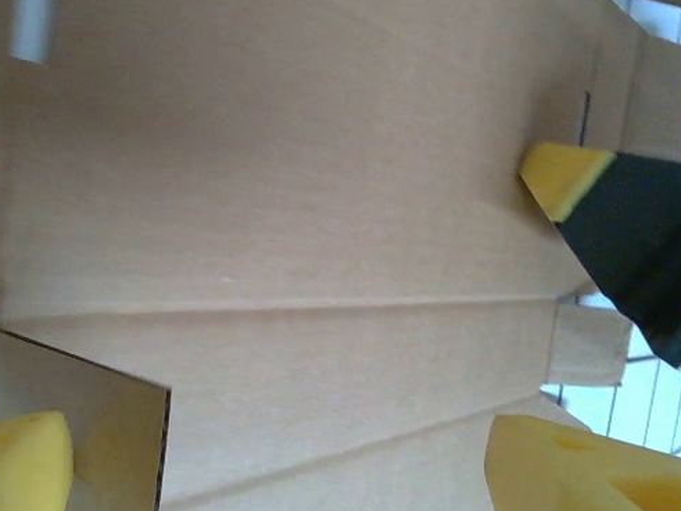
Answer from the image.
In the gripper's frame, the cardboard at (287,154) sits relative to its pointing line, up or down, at 24 mm up.
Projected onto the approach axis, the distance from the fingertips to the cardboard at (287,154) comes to 82 mm.
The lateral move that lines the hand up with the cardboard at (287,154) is 3 mm to the right.
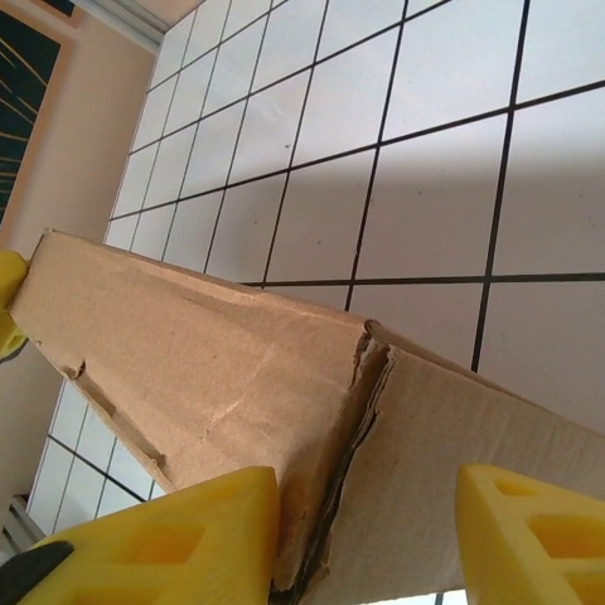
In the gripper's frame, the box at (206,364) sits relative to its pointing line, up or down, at 2 mm up.
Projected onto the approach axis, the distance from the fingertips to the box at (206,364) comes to 40 mm.
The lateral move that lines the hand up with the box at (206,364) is 41 mm to the left.
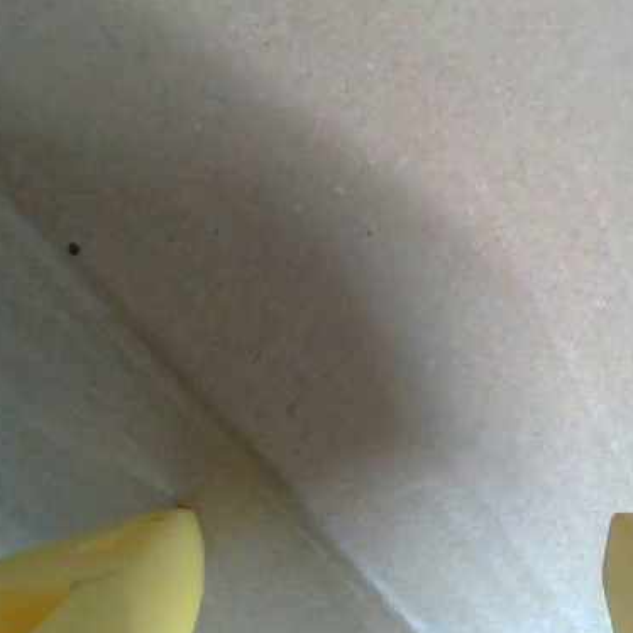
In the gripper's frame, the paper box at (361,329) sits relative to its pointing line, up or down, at 23 mm up.
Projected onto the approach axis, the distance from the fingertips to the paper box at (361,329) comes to 21 mm.
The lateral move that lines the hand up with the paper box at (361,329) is 6 mm to the left.
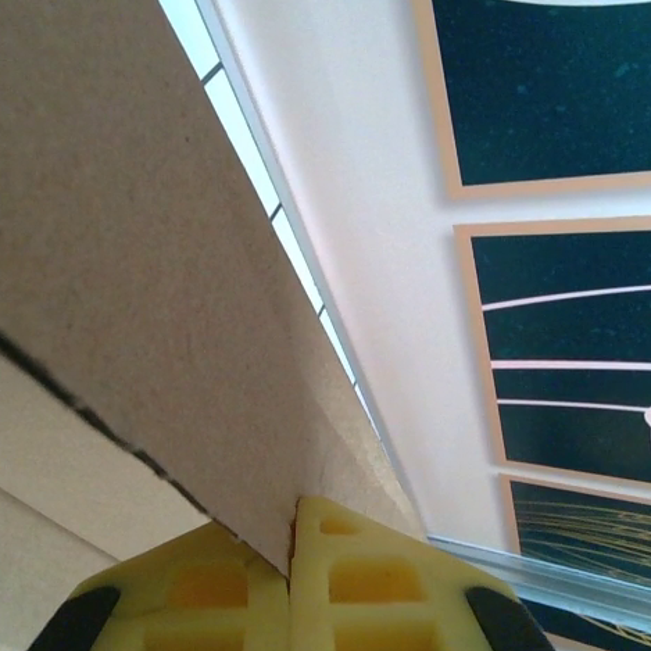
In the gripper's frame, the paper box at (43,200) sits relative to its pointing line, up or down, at 61 mm up.
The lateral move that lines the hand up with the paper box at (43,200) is 22 mm to the left.
